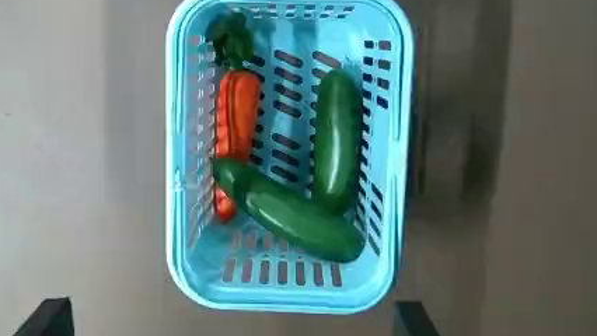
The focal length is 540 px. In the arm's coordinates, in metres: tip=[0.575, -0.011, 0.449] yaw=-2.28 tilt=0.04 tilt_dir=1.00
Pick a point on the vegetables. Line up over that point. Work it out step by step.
Vegetables: pixel (335, 142)
Spot straight below the gripper: (278, 116)
Offset right in the image: about 0.060 m
Offset up in the image: about -0.021 m
Image right, in the arm's axes = (cos(yaw), sin(yaw)) = (cos(-2.28), sin(-2.28)) = (-0.651, -0.759)
Image up, in the arm's axes = (-sin(yaw), cos(yaw)) = (0.759, -0.651)
Move = offset right * image right + offset up * image up = 0.060 * (-0.651, -0.759) + (-0.021) * (0.759, -0.651) = (-0.055, -0.032) m
New position = tip + move = (0.575, -0.011) + (-0.055, -0.032) = (0.520, -0.043) m
Distance to move = sqrt((-0.055)^2 + (-0.032)^2) = 0.064 m
Lined up before moving (within 0.02 m)? 0.064 >= 0.02, so no
